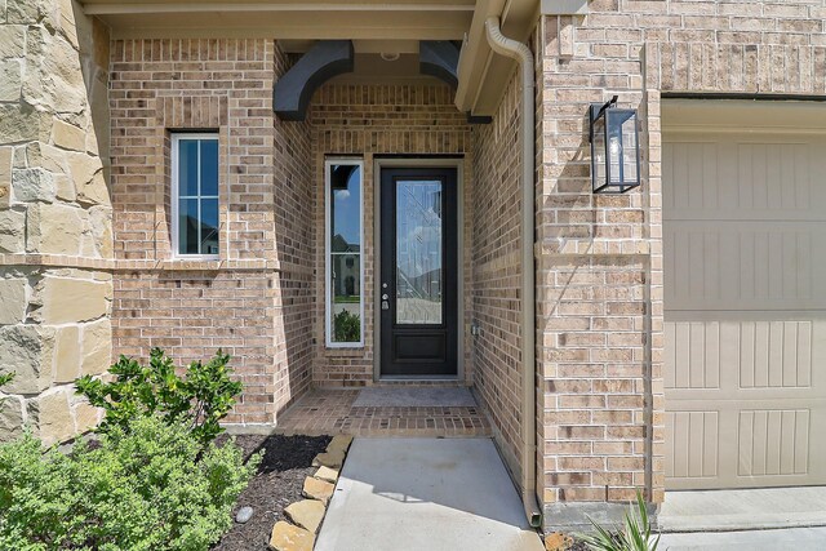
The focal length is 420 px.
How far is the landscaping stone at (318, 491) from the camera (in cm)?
260.4
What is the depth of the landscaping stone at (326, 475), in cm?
277.5
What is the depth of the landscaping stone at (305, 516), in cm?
236.5
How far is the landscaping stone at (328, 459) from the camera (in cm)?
297.5
